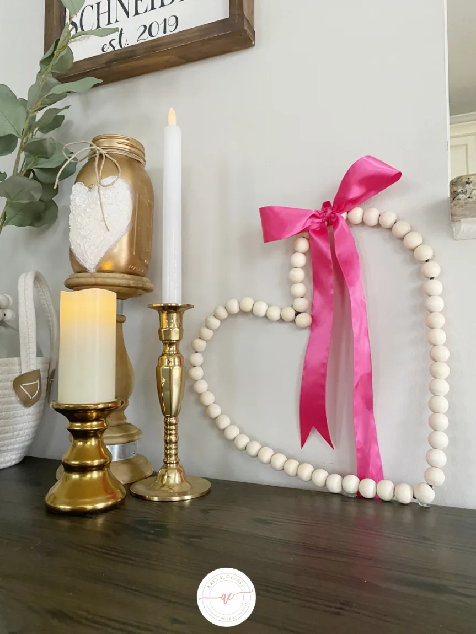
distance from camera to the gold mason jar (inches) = 34.3
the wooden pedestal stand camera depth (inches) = 34.4
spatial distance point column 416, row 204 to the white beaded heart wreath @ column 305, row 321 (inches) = 7.2
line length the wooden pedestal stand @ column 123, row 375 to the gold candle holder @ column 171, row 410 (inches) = 4.2
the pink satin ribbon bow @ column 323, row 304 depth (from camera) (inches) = 32.6
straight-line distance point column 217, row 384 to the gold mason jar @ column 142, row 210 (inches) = 9.3
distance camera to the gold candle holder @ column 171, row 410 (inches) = 31.3
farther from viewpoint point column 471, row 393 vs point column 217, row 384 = point column 217, row 384
